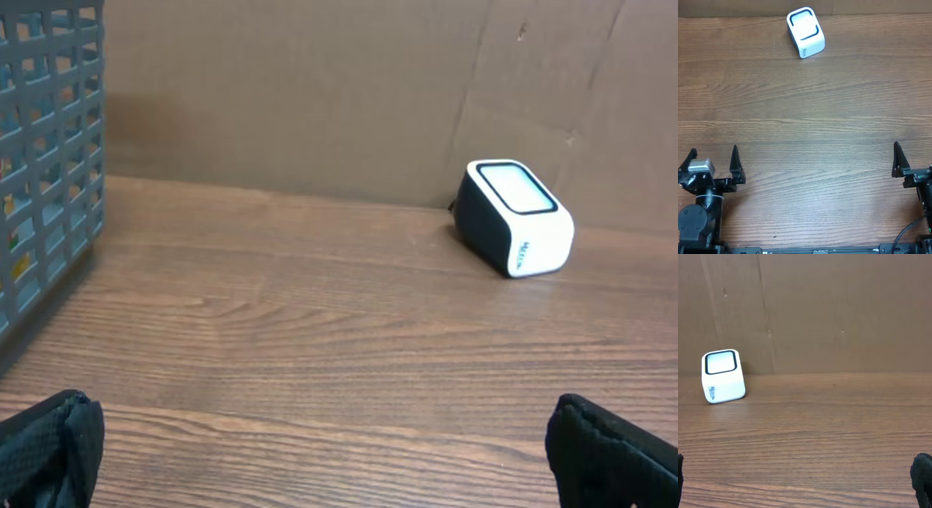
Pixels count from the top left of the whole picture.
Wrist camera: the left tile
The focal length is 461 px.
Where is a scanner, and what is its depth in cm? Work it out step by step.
Pixel: (511, 216)
Edge pixels: (464, 173), (559, 268)
Apparent size = √((559 - 464)² + (268 - 173)²) = 134 px
True size ≈ 14.6 cm
Depth = focal length × true size / apparent size = 461 × 14.6 / 134 = 50.2 cm
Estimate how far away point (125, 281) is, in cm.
41.2
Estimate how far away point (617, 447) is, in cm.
7.3
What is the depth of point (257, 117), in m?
0.591
